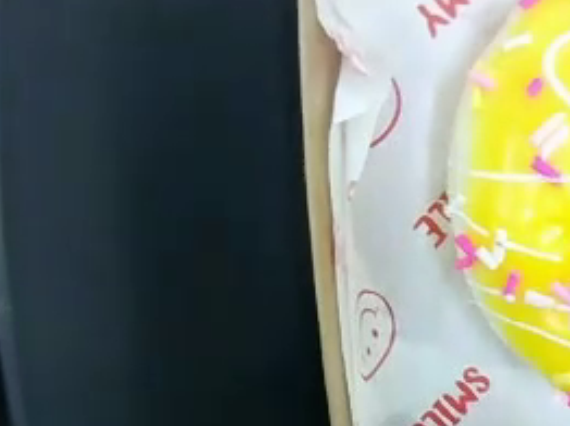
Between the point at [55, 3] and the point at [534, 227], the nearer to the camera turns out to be the point at [534, 227].
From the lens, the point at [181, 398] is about 17.0 cm away.
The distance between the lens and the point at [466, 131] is 13.8 cm.
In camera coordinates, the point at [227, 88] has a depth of 16.1 cm.
